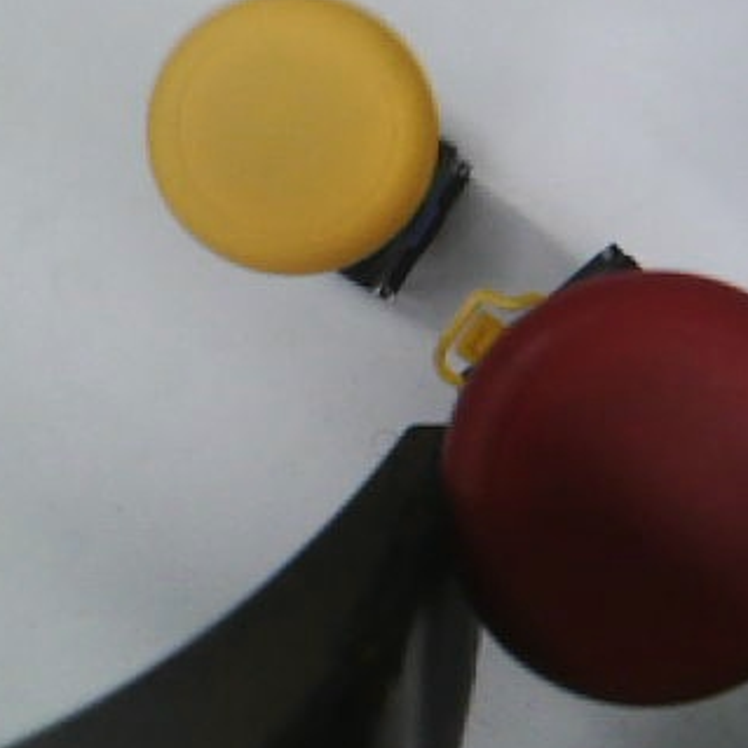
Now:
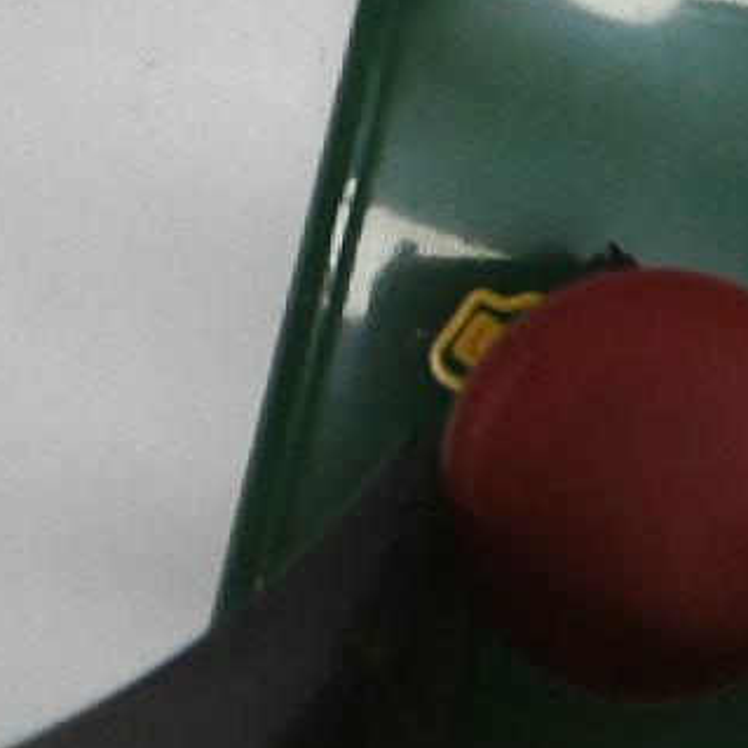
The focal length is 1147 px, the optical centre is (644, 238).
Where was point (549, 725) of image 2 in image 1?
out of view
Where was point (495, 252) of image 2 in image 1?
out of view
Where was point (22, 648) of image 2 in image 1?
out of view
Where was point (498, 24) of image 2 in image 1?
out of view
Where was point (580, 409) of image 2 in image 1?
moved
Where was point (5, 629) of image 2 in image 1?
out of view
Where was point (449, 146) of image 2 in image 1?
out of view
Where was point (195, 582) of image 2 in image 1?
out of view
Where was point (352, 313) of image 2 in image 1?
out of view
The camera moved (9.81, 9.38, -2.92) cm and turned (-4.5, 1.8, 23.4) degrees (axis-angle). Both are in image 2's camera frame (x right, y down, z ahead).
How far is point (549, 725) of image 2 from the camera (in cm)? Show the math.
In image 1: out of view, so can't triangulate
Estimated depth ≈ 19.9 cm
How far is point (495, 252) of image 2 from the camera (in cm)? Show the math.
In image 1: out of view, so can't triangulate
Estimated depth ≈ 20.2 cm
